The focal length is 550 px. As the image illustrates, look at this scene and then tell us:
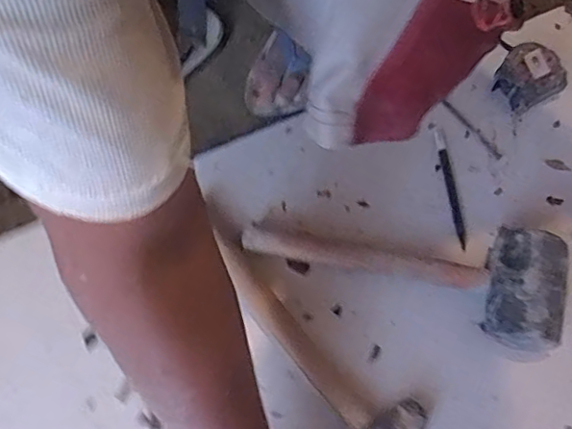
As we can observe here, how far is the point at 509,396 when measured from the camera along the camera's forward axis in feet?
1.654

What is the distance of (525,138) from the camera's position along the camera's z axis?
1.972ft

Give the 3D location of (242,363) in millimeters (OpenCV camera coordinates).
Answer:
(-28, 98, 372)

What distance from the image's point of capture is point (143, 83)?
225 mm

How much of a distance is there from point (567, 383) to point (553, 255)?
0.434 feet

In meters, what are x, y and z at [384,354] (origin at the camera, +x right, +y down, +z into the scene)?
(0.092, 0.131, 0.514)

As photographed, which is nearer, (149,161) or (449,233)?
(149,161)

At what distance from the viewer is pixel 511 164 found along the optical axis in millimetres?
590

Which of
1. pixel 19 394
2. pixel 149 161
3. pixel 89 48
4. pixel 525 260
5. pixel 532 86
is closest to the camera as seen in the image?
pixel 89 48

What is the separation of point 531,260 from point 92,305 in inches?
14.26

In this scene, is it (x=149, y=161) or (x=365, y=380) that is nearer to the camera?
(x=149, y=161)

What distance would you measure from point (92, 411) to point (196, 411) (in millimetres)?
225

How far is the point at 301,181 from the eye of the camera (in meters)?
0.589

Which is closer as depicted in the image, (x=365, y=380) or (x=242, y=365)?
(x=242, y=365)

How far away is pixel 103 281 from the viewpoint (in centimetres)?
27.5

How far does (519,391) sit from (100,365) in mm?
390

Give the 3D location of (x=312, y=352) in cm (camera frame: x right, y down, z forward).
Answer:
(2.6, 12.8, 51.6)

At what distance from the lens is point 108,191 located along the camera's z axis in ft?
0.781

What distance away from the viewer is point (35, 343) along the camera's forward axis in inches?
21.24

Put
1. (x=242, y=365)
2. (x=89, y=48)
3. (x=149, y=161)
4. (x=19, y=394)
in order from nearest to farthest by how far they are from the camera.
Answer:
1. (x=89, y=48)
2. (x=149, y=161)
3. (x=242, y=365)
4. (x=19, y=394)

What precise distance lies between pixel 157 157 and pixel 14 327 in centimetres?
38.4

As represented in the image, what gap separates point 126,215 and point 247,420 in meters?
0.192

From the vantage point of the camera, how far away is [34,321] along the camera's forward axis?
54.6 centimetres
